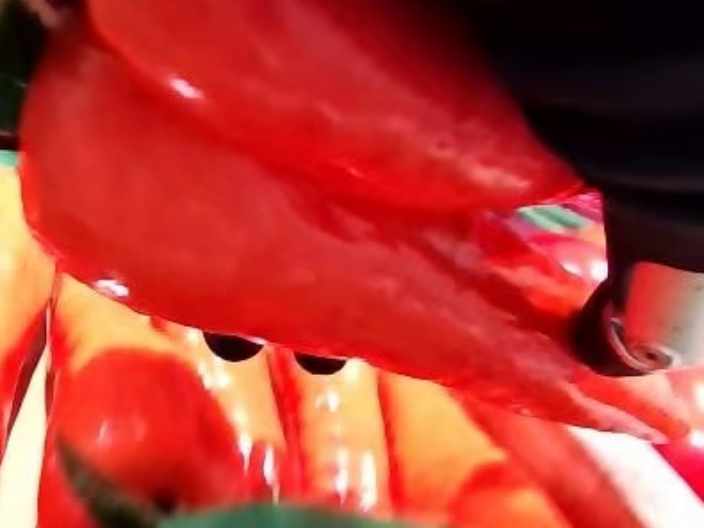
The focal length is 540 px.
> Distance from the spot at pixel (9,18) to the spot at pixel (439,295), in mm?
70 mm
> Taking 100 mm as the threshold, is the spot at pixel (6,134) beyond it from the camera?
No
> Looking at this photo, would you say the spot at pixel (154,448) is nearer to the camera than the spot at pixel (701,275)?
No
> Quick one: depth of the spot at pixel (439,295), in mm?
75 mm
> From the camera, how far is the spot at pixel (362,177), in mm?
64 mm
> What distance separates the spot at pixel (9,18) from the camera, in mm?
74 mm
